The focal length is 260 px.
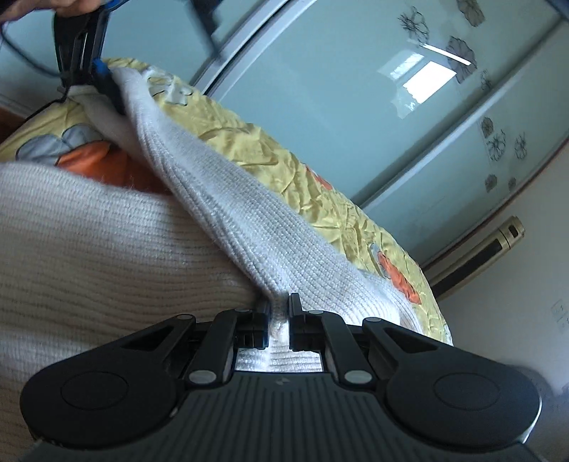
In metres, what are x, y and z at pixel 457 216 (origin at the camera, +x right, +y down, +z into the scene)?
(0.912, -0.106, 1.144)

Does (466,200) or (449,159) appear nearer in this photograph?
(449,159)

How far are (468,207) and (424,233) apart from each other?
0.29m

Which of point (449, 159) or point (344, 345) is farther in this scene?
point (449, 159)

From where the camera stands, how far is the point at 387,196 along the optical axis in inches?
37.79

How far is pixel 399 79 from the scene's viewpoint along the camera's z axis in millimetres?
627

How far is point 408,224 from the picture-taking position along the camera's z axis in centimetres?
111.8

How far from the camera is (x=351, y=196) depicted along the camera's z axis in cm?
97.3

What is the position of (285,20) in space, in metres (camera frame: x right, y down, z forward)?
(0.010, -0.512, 0.470)

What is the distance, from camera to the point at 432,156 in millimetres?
807

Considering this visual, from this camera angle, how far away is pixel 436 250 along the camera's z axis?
4.449 ft

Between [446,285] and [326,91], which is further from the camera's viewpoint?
[446,285]

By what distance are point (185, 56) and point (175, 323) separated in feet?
2.21

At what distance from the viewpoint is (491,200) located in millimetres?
1088

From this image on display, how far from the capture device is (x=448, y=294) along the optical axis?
1156 millimetres

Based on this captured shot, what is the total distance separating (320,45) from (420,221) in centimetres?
90.1

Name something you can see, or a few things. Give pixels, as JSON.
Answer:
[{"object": "white ribbed knit garment", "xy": [228, 227]}]

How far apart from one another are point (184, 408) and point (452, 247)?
5.399 feet
